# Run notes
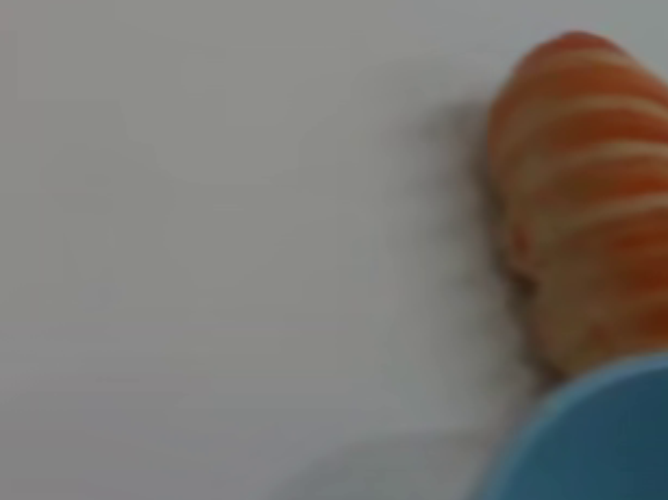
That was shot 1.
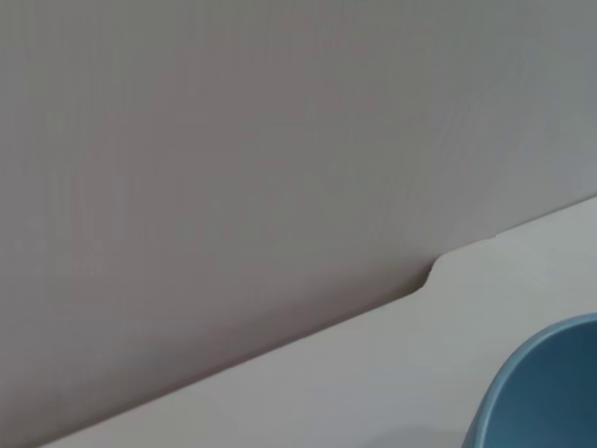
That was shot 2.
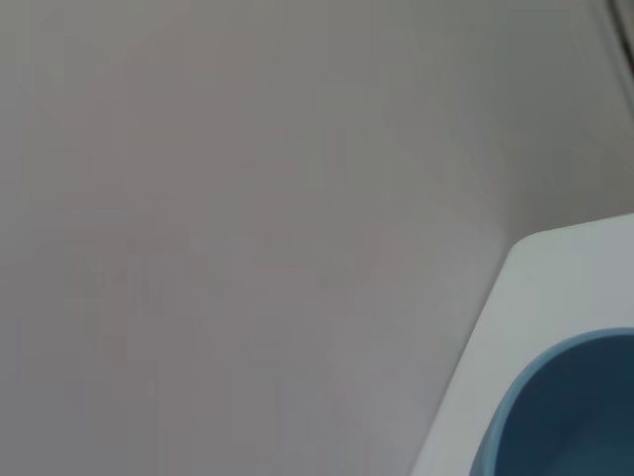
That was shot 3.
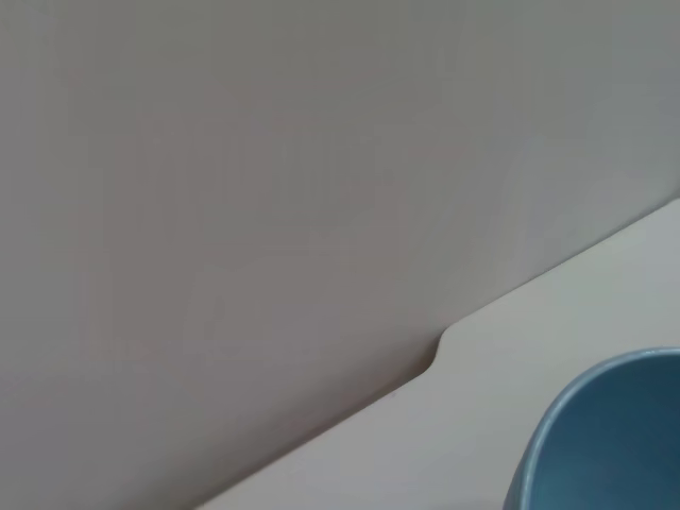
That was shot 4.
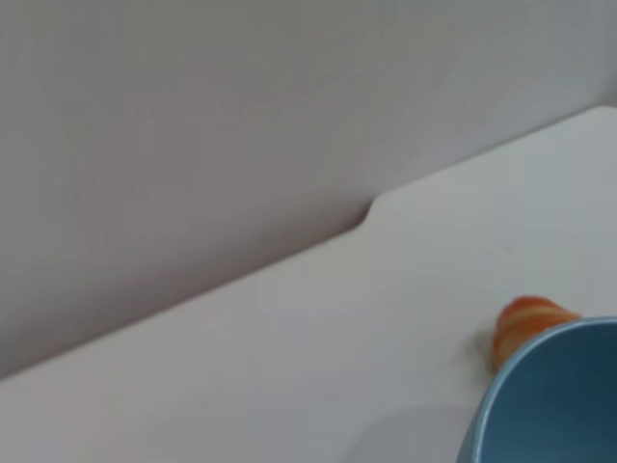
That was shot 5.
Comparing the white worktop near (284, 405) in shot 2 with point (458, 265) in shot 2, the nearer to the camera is the white worktop near (284, 405) in shot 2.
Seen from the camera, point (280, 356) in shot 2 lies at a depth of 37 cm.
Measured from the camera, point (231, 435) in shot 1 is 28 cm away.
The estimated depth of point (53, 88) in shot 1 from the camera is 33 cm.
